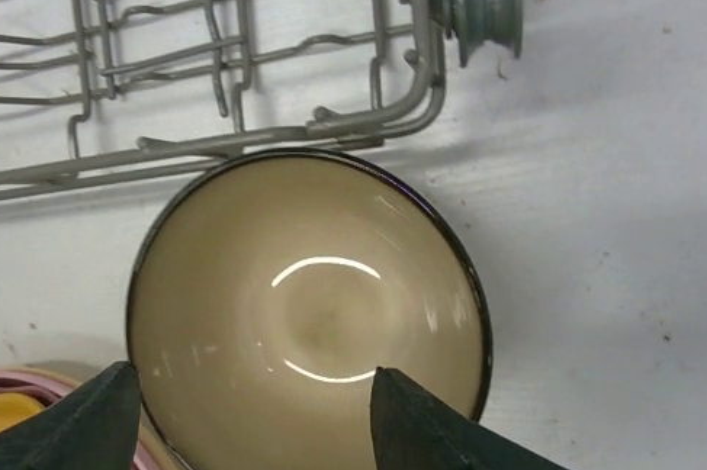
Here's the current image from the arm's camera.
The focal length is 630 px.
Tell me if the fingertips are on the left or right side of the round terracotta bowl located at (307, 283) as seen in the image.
Left.
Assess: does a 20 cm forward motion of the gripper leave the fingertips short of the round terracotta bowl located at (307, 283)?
Nope.
